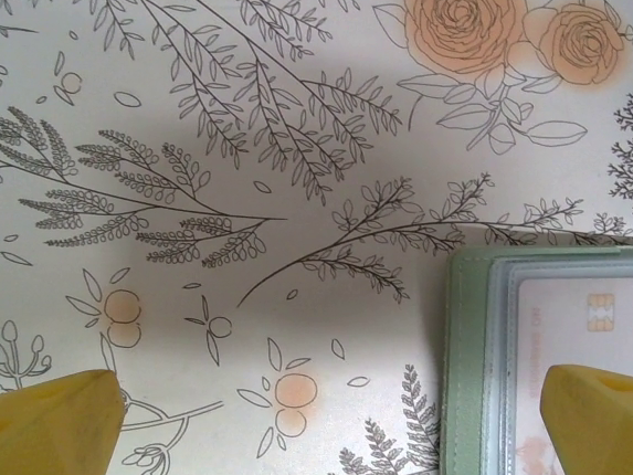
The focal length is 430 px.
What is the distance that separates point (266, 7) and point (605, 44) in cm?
11.1

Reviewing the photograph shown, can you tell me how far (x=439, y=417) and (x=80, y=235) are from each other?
0.406 feet

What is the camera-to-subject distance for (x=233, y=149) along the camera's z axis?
0.13 meters

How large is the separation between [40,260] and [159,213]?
0.04 metres

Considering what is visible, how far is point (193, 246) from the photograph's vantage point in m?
0.13

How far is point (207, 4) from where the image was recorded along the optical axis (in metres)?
0.13

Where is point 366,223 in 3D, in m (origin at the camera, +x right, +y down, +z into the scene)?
(0.015, -0.004, 0.134)

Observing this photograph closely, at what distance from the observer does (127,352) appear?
0.426 feet

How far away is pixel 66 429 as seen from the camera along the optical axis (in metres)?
0.08

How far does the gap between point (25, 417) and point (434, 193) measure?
0.11m

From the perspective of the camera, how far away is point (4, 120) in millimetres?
126

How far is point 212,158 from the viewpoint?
5.11 inches

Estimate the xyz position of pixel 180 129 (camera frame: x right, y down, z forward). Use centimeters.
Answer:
(-4.1, -3.2, 12.9)

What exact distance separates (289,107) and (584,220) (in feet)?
0.34

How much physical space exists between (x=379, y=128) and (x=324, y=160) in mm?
20

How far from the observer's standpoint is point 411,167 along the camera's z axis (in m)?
0.13

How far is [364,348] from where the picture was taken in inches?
5.30

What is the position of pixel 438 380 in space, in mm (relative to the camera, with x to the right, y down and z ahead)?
(39, 45, 136)
